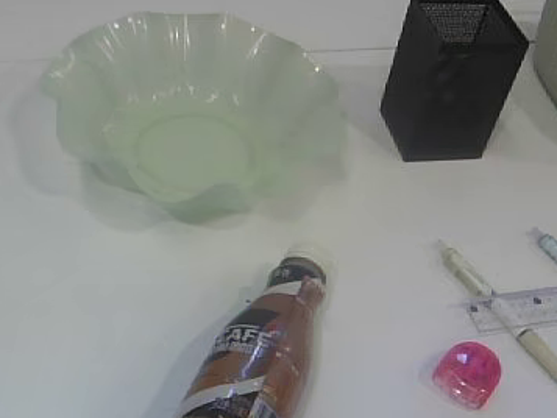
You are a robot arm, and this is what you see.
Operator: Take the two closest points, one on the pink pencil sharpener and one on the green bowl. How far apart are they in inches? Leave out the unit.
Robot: 6.4
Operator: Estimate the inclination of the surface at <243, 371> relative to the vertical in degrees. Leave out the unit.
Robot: 82
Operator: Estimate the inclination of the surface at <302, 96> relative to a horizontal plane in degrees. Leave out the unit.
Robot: 57
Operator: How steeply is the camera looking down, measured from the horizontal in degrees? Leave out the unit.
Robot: 43
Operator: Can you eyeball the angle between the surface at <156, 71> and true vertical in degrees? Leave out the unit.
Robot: 31
